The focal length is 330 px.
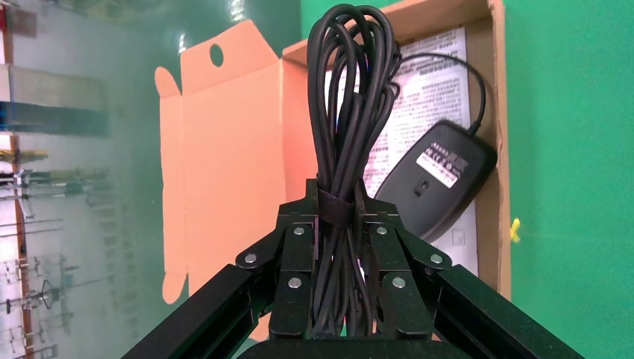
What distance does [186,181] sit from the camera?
0.431 m

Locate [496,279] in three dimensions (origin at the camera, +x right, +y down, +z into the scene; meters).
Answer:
(0.127, 0.068, 0.229)

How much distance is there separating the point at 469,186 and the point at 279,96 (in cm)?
19.0

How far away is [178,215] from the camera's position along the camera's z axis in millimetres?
451

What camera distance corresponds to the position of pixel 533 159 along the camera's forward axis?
21.1cm

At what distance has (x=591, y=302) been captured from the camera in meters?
0.195

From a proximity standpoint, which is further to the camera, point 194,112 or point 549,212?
point 194,112

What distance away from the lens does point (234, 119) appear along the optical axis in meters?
0.361

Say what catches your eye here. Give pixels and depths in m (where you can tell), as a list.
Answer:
- white printed sheet [434,90]: 0.247 m
- black mouse [437,176]
- coiled black data cable [347,113]

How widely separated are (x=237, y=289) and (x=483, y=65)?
8.69 inches

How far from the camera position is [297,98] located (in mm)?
317

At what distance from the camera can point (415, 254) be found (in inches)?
4.37

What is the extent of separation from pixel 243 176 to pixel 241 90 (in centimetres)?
9.3

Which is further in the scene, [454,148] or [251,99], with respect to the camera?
[251,99]

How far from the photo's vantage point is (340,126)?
0.497 feet

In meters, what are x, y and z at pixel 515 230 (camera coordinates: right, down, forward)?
(0.134, 0.032, 0.219)

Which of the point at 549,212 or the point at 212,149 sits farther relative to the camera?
the point at 212,149

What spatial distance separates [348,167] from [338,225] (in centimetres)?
2.7
